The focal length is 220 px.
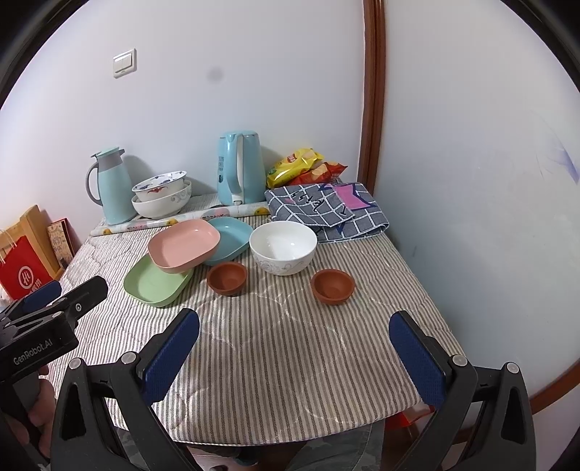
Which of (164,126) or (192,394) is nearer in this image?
(192,394)

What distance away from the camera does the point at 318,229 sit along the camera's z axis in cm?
51.0

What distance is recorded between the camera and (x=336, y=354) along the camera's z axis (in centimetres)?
29.3

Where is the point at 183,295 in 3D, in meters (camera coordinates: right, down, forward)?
(-0.203, 0.089, 0.369)

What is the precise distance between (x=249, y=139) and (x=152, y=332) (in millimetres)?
497

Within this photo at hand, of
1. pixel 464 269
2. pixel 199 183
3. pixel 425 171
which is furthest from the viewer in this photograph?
pixel 199 183

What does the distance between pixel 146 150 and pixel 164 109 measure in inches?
5.93

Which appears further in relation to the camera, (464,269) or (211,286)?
(464,269)

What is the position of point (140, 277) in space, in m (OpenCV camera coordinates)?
(-0.324, 0.064, 0.386)

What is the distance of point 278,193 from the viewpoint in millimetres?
549

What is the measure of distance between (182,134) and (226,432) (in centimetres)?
75.8

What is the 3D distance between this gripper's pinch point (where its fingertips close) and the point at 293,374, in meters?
0.195

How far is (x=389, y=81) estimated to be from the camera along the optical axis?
51.2cm

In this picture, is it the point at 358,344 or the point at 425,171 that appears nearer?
the point at 358,344

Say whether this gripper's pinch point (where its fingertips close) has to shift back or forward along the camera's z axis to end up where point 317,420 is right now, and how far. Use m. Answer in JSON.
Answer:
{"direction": "forward", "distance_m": 0.087}

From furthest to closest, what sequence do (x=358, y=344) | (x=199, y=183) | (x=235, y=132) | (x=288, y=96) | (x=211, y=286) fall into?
1. (x=199, y=183)
2. (x=288, y=96)
3. (x=235, y=132)
4. (x=211, y=286)
5. (x=358, y=344)

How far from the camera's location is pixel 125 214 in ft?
1.837

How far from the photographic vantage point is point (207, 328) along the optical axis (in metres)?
0.318

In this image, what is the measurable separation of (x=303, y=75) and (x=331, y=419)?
826 mm

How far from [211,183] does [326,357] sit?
651 mm

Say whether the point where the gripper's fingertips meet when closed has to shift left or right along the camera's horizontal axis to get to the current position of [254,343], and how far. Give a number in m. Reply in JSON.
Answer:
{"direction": "left", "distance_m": 0.059}

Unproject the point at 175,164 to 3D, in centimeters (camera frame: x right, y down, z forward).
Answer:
(-39.8, -27.5, 63.4)

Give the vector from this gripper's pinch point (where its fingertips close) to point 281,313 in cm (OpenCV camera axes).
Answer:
(-2.2, 7.1, 21.9)

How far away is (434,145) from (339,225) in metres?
0.319

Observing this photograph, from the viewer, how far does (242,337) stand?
1.017 ft

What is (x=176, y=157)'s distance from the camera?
2.039 feet

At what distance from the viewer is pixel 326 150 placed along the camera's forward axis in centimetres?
71.9
